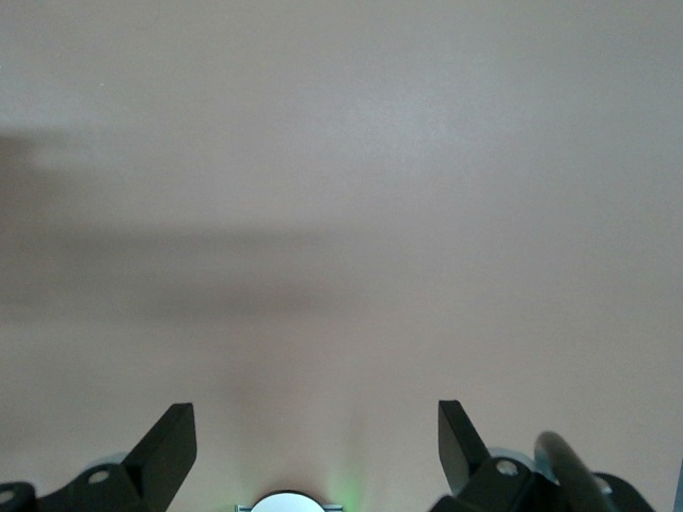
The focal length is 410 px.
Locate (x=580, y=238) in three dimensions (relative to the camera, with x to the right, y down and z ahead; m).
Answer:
(0.357, -0.029, 0.620)

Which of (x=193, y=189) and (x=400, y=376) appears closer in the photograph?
(x=193, y=189)

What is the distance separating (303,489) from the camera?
0.713 metres

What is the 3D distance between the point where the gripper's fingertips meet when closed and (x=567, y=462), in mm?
233

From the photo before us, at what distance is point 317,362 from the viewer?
66.3cm

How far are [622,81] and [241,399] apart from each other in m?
0.745

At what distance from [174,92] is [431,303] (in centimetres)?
48.8

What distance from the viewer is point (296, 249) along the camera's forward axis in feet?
2.052

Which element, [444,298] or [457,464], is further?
[444,298]

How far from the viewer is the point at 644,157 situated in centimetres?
59.5

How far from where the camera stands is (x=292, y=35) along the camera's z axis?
56.4 cm

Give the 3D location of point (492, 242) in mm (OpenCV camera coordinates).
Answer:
(224, -23, 622)

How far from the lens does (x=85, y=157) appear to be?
0.599 metres

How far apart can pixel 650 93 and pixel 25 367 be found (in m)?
1.041

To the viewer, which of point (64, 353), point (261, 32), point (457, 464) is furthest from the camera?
point (64, 353)

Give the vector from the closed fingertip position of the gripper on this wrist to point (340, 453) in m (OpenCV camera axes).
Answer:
(0.005, 0.274, 0.534)

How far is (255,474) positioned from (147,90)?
2.087 feet

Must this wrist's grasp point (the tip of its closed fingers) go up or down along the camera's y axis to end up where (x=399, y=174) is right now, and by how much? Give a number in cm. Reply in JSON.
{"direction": "up", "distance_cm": 18.1}

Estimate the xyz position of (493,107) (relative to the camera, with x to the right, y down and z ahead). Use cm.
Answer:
(21.1, -21.3, 58.2)

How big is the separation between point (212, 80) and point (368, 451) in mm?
632

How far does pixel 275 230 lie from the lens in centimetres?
62.0

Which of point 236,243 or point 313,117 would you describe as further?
point 236,243

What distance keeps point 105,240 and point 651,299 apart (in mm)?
849

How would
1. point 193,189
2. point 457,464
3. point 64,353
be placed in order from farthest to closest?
point 64,353, point 193,189, point 457,464

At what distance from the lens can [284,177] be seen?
0.604 m

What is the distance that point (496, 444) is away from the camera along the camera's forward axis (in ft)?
2.272

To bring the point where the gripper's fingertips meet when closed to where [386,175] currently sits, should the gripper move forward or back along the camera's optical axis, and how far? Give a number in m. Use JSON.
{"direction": "forward", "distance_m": 0.439}
